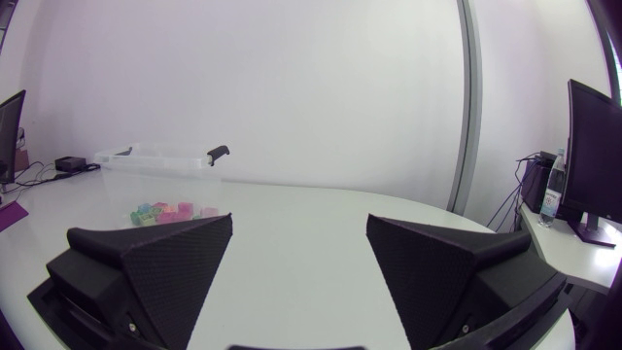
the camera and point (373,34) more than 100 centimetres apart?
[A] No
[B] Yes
[A] No

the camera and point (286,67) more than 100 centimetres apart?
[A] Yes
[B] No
[B] No

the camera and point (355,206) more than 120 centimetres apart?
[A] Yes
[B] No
[B] No

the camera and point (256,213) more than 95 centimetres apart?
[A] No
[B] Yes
[A] No

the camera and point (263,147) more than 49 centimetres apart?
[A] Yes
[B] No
[A] Yes

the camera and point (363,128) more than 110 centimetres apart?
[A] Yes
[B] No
[B] No

